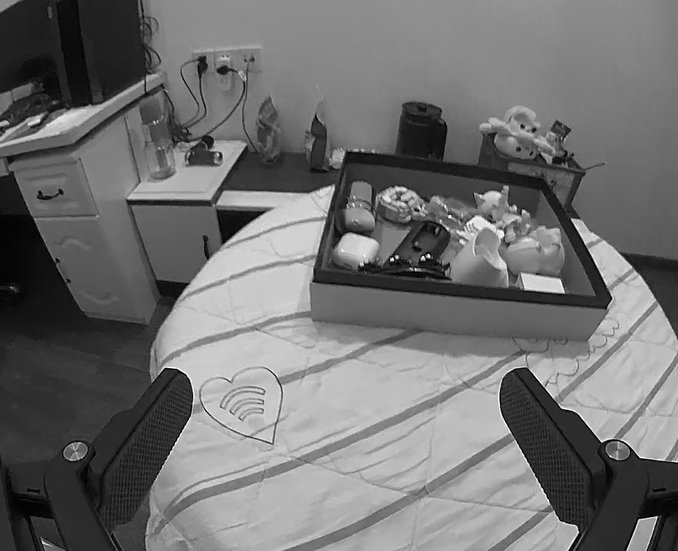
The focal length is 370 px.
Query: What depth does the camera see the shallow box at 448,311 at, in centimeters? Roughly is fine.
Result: 31
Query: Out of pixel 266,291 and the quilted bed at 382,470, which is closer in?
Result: quilted bed at 382,470
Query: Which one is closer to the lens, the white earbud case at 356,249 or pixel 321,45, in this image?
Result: white earbud case at 356,249
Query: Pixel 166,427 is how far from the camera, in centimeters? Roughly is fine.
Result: 9
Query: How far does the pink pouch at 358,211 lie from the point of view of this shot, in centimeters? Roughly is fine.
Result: 39
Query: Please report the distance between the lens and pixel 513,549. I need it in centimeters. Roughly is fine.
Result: 18
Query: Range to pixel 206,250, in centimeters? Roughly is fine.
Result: 113
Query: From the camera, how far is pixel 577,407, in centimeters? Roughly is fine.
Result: 26
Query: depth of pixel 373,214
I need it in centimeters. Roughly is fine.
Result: 40
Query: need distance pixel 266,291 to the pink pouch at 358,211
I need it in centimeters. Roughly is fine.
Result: 13
